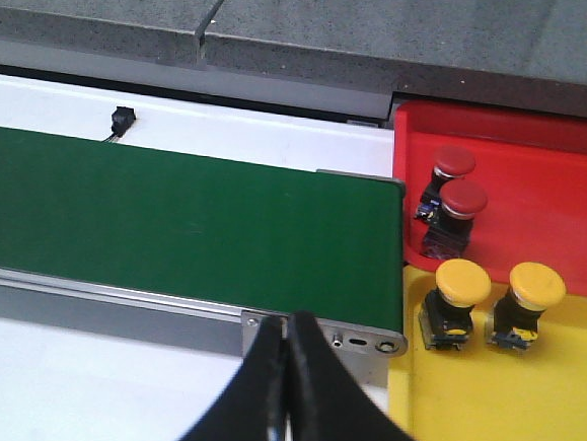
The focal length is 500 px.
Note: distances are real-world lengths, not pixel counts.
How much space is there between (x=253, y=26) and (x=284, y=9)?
59 millimetres

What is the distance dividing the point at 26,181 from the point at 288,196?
217mm

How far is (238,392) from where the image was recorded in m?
0.080

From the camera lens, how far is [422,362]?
1.289 ft

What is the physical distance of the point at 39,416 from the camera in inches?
13.91

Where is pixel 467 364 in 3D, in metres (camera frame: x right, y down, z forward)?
(0.135, 0.112, 0.393)

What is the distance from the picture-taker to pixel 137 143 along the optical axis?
56.4cm

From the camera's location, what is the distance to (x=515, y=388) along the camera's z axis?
1.251ft

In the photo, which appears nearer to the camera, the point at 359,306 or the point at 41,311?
the point at 359,306

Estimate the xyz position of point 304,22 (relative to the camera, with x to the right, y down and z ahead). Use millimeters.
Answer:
(13, -228, 578)

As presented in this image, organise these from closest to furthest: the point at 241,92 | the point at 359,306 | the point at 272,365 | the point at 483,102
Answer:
1. the point at 272,365
2. the point at 359,306
3. the point at 483,102
4. the point at 241,92

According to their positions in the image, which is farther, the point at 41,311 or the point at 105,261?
the point at 41,311

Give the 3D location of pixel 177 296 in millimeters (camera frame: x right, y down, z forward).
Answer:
(-80, 53, 345)

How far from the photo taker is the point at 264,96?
60.8 centimetres

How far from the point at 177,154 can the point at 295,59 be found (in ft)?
0.625

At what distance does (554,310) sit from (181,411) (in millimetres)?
306

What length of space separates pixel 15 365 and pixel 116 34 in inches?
14.56

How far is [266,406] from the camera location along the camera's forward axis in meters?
0.076

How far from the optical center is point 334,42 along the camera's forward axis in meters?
0.549

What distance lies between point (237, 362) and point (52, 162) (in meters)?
0.233

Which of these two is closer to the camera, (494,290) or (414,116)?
(494,290)

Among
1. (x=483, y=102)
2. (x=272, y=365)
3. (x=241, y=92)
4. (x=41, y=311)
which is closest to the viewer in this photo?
(x=272, y=365)

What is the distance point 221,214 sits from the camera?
0.399 m
